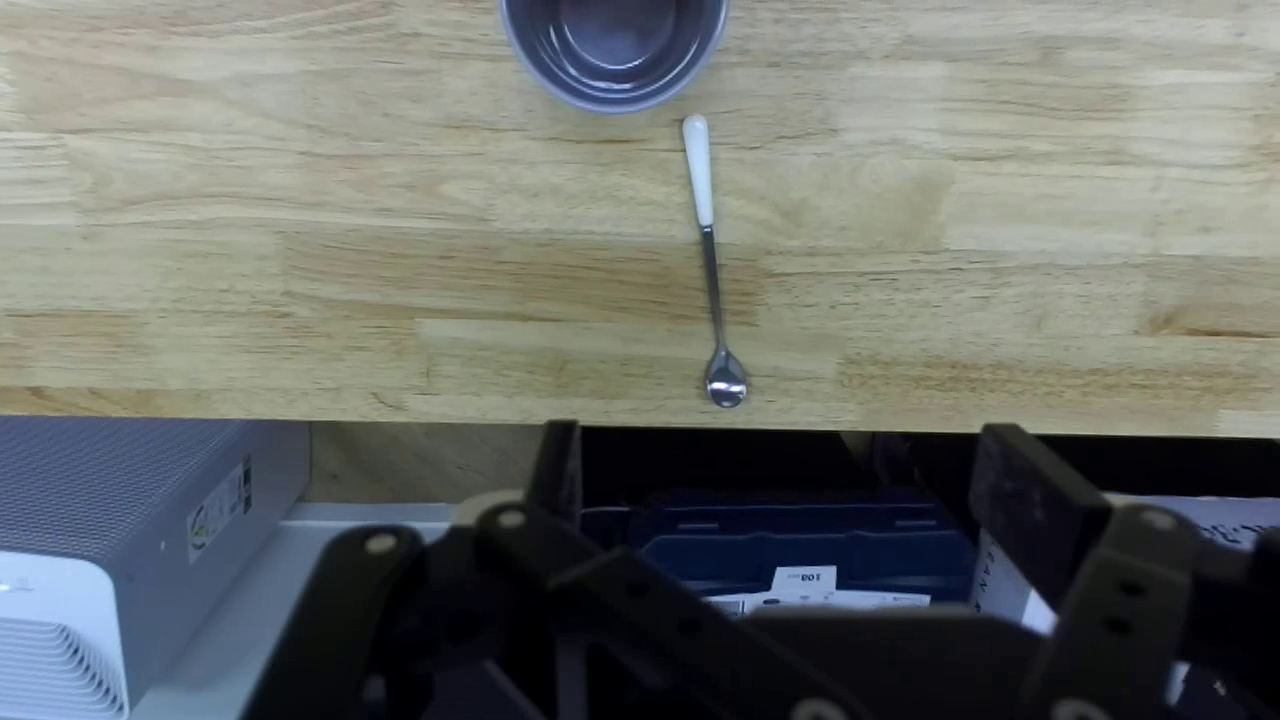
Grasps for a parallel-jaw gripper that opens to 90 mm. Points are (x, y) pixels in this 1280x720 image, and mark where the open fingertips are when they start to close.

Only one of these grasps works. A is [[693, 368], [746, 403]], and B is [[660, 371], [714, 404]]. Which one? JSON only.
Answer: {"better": "A", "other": "finger_hits_object"}

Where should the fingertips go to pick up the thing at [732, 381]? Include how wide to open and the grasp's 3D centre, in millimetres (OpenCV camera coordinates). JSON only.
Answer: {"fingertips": [[697, 363], [750, 399]], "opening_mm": 43, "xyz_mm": [50, 11, 460]}

